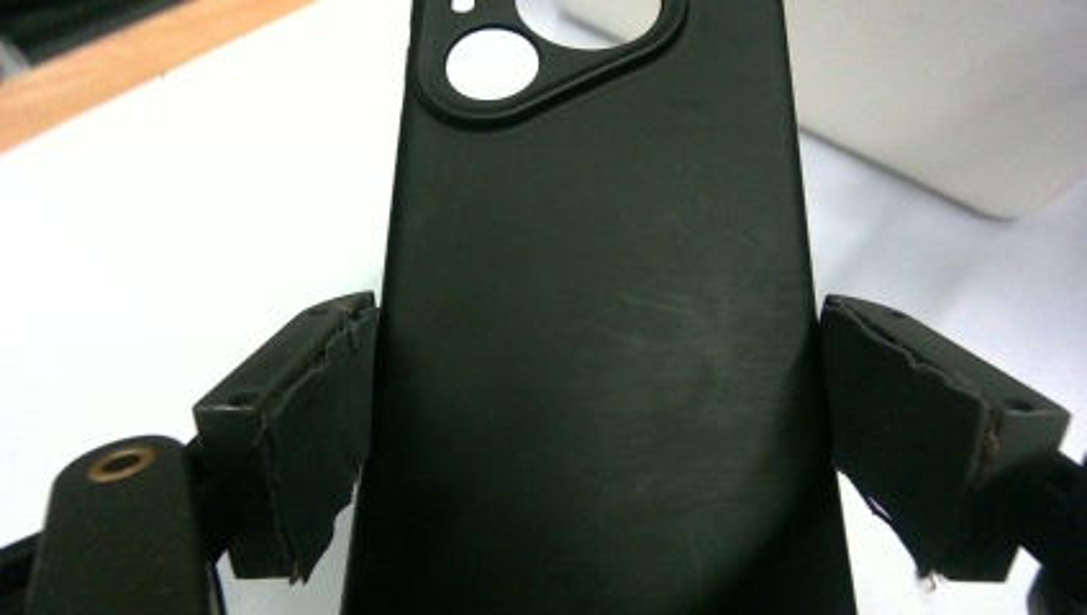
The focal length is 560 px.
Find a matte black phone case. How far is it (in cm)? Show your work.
Position in the image: (598, 480)
Edges: (386, 307), (814, 305)
Size in pixels = √((814 − 386)² + (307 − 305)²) = 428 px
Real size ≈ 6.6 cm
Depth = focal length × real size / size in pixels = 560 × 6.6 / 428 = 8.6 cm
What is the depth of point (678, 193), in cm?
9.1
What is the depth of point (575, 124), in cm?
9.3
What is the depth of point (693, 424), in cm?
8.2
